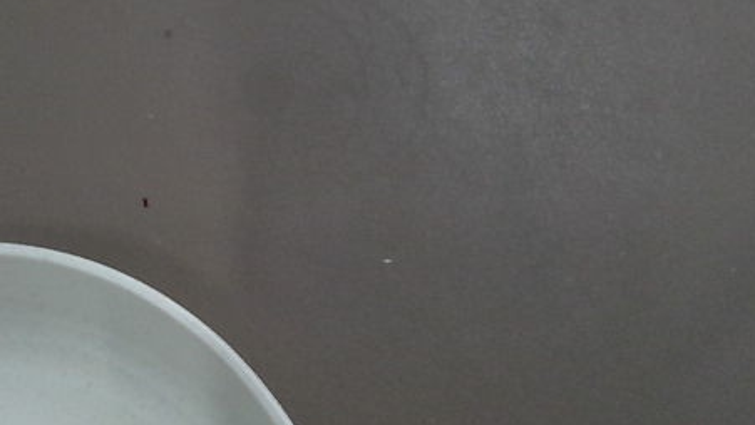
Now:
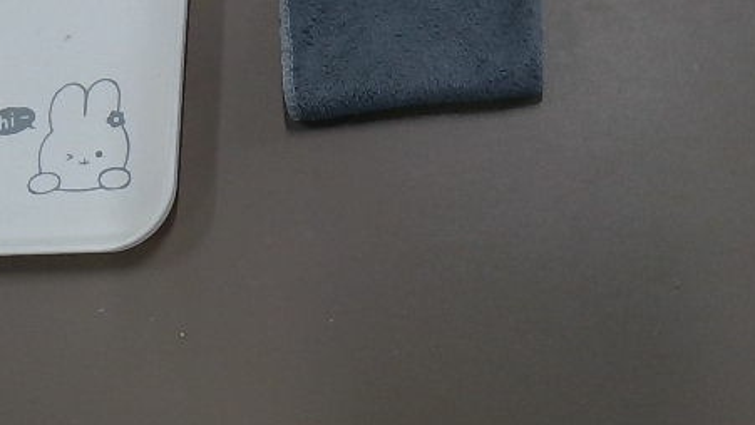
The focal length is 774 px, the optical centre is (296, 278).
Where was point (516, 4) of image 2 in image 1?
out of view
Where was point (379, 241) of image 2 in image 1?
out of view
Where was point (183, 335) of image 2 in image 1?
out of view
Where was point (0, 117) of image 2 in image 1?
out of view
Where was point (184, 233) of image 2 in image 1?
out of view
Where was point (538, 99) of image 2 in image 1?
out of view
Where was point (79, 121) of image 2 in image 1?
out of view
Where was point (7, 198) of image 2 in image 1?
out of view
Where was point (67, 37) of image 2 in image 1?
out of view
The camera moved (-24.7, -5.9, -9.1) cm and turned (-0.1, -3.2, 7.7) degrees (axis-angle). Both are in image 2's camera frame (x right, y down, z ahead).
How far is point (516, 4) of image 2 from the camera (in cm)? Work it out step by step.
In image 1: out of view, so can't triangulate
Depth ≈ 36.1 cm
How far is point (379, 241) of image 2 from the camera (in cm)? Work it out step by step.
In image 1: out of view, so can't triangulate
Depth ≈ 36.3 cm
